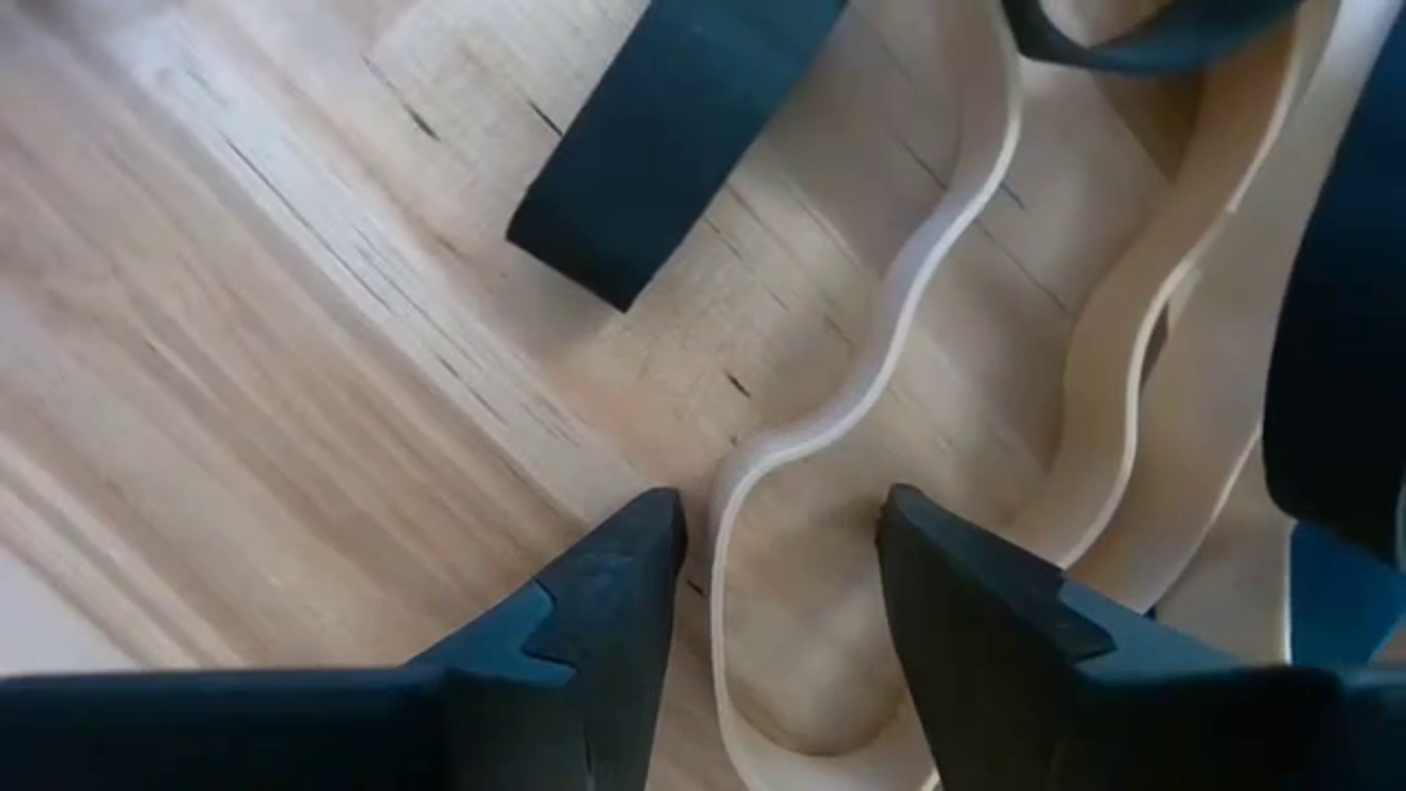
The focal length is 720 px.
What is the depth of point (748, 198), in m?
0.10
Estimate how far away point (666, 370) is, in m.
0.10
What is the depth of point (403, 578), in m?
0.10
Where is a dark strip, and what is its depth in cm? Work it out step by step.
Pixel: (710, 64)
Edge pixels: (607, 74), (737, 160)
Apparent span = sqrt((737 - 607)^2 + (160 - 74)^2) = 156 px
Physical span: about 1.8 cm
Depth = focal length * physical span / apparent span = 720 * 1.8 / 156 = 8.3 cm
